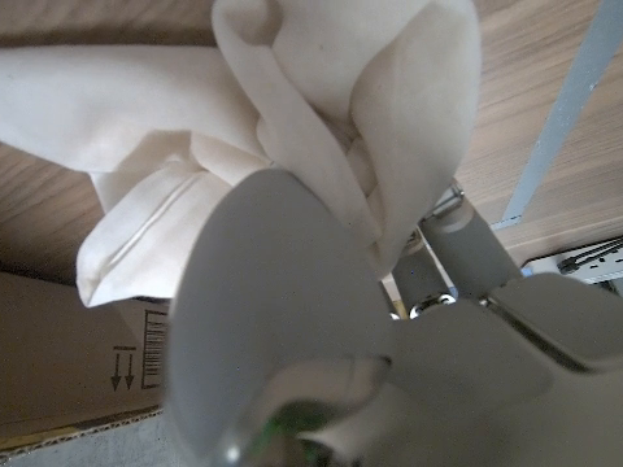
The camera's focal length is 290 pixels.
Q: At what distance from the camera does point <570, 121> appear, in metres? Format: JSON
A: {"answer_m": 0.183}
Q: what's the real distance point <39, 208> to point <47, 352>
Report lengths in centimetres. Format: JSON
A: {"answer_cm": 11.8}
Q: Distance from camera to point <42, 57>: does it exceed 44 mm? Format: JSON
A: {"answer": true}
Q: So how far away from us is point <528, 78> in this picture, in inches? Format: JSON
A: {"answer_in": 5.8}
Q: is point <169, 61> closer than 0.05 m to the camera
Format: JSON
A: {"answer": false}
